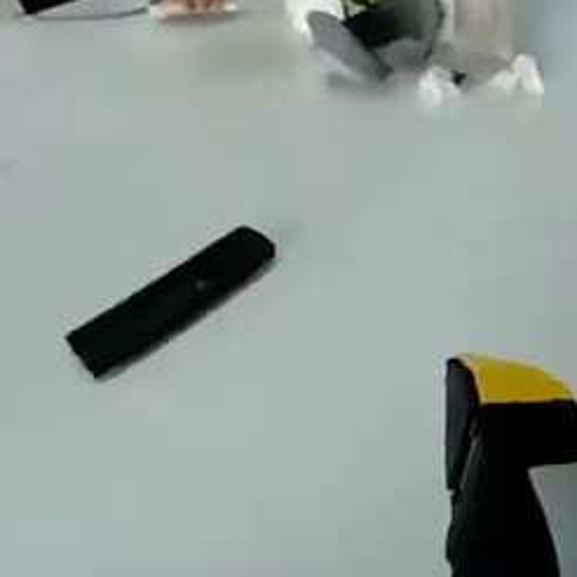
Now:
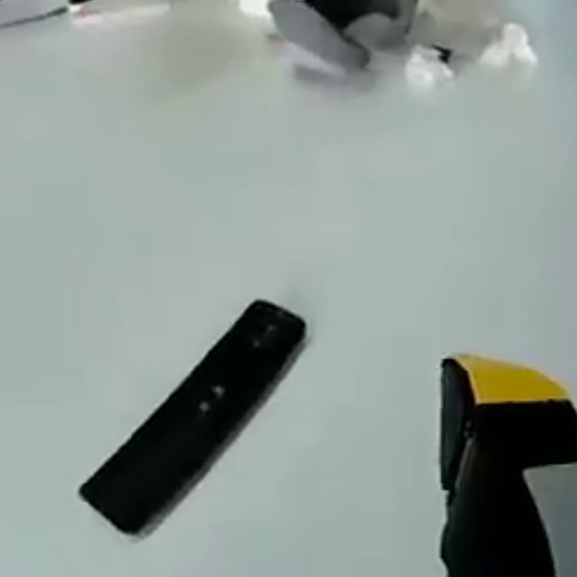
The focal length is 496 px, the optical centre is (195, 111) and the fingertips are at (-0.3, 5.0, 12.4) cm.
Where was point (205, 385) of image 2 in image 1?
[189, 277]
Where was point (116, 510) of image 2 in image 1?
[93, 357]
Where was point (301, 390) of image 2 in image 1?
[264, 296]
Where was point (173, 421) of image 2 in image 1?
[159, 296]
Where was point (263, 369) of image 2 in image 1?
[237, 273]
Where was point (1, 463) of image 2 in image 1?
[11, 317]
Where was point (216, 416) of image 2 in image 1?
[194, 299]
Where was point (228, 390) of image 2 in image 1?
[207, 284]
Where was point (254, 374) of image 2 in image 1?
[229, 275]
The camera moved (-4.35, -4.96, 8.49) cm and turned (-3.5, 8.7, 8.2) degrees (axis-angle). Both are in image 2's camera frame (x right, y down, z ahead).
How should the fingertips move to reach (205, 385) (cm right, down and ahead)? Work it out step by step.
In image 1: (189, 277)
Lens distortion: too large to triangulate
Depth ~ 22.9 cm
Right of the camera ~ 0.5 cm
Down from the camera ~ 14.2 cm
Offset = (right, down, depth) - fingertips = (0.5, 14.2, 22.9) - (-0.3, 5.0, 12.4) = (0.8, 9.2, 10.5) cm
If I closed now, would that point be between the fingertips? no
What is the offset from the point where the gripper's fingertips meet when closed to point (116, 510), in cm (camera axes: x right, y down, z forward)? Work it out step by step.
In image 1: (93, 357)
Lens distortion: too large to triangulate
Depth ~ 17.5 cm
Right of the camera ~ -3.7 cm
Down from the camera ~ 18.7 cm
Offset = (right, down, depth) - fingertips = (-3.7, 18.7, 17.5) - (-0.3, 5.0, 12.4) = (-3.4, 13.7, 5.1) cm
If I closed now, would that point be between the fingertips? no
